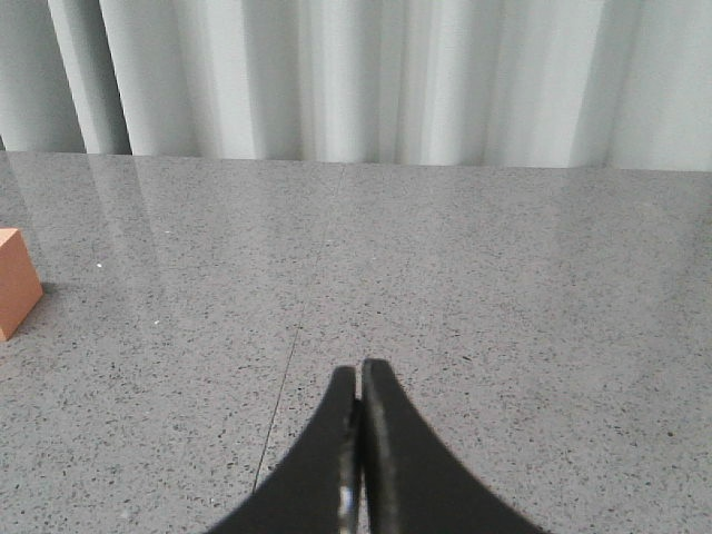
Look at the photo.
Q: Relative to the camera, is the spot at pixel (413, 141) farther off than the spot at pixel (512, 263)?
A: yep
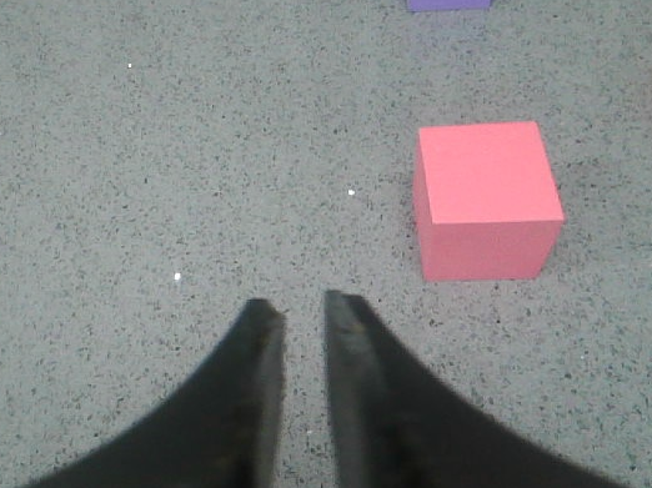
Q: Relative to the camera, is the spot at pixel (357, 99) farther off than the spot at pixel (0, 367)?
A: yep
